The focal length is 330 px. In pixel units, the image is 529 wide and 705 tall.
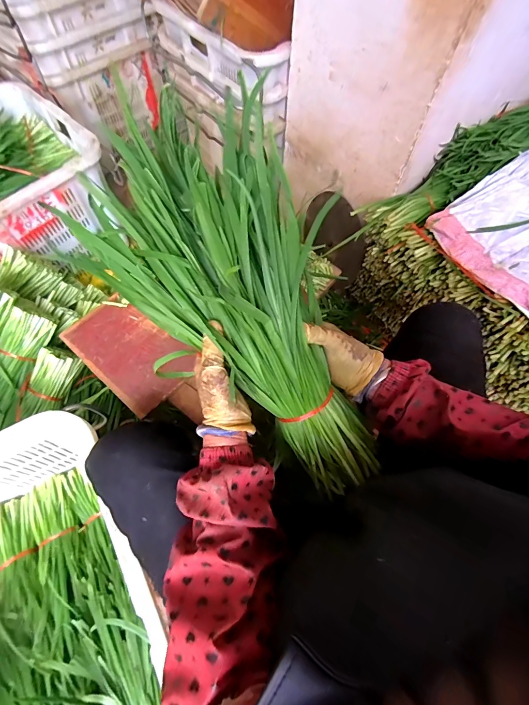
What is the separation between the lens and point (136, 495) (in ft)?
1.321

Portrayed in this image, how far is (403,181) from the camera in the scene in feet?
2.321

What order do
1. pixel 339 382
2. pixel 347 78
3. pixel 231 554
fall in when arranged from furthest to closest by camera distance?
pixel 347 78 > pixel 339 382 > pixel 231 554

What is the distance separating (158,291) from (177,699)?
341 mm

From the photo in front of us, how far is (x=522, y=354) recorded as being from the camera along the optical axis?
0.604 m

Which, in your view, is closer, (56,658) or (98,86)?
(56,658)

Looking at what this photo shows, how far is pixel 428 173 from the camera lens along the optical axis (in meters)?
0.752

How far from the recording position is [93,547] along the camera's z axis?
22.56 inches

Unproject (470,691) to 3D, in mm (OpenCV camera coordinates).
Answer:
(100, 164, 160)

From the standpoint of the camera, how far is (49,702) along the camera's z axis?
17.99 inches

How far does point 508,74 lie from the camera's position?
0.696m

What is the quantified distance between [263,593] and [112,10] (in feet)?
4.406

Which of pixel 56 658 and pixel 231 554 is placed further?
pixel 56 658

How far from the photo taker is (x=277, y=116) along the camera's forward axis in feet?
2.717

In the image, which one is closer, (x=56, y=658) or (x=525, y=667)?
(x=525, y=667)

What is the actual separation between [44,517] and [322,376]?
588 millimetres

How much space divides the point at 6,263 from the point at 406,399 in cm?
89.9

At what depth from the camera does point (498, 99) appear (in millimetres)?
744

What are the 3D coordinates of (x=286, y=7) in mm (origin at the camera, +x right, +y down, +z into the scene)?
(49, -755, 709)

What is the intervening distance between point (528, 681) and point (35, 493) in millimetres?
742

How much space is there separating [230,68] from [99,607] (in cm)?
110.4

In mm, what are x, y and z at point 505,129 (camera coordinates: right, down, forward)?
(527, -487, 710)

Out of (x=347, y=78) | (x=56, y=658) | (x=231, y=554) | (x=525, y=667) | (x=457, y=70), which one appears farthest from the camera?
(x=347, y=78)
